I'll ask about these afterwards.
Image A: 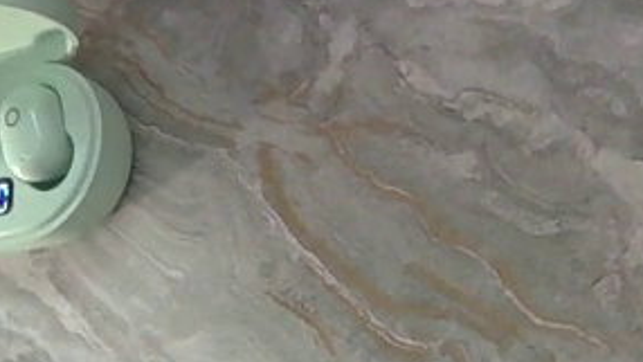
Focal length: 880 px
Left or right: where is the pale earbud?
Left
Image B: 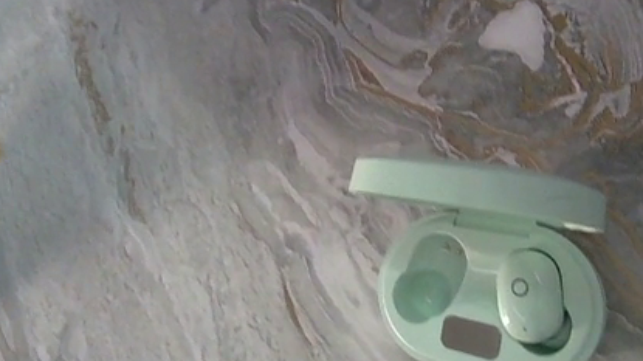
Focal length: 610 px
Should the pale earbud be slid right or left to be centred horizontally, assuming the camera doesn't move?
Left
